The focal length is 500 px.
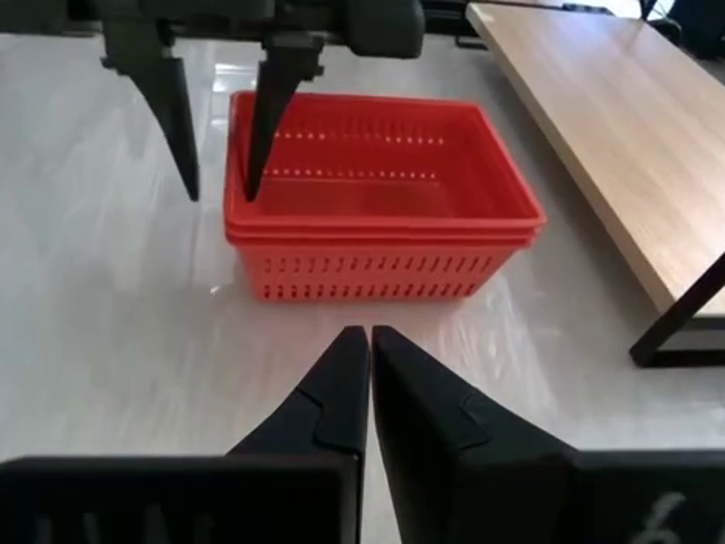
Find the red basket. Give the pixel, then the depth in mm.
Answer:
(381,196), 348 mm

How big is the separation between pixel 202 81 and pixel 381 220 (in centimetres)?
28.0

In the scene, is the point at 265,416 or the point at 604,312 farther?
the point at 604,312

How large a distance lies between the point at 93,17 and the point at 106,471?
23.7cm

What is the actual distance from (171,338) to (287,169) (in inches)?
5.63

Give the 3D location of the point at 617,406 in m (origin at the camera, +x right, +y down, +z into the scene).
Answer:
(0.131, 0.069, 0.266)

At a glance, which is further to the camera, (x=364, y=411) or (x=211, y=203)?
(x=211, y=203)

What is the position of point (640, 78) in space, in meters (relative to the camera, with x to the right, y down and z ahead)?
(0.239, -0.167, 0.447)

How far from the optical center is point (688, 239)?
0.299 metres

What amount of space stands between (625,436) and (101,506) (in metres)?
0.273

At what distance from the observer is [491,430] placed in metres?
0.064

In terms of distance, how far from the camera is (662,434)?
10.20 inches

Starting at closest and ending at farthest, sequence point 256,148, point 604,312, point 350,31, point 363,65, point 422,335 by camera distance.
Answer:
point 350,31 < point 256,148 < point 422,335 < point 604,312 < point 363,65

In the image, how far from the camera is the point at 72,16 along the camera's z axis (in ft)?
0.673

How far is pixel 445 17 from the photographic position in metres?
0.557

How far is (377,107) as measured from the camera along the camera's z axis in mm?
314

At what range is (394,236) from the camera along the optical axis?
23.5 centimetres

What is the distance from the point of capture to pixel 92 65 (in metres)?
0.420
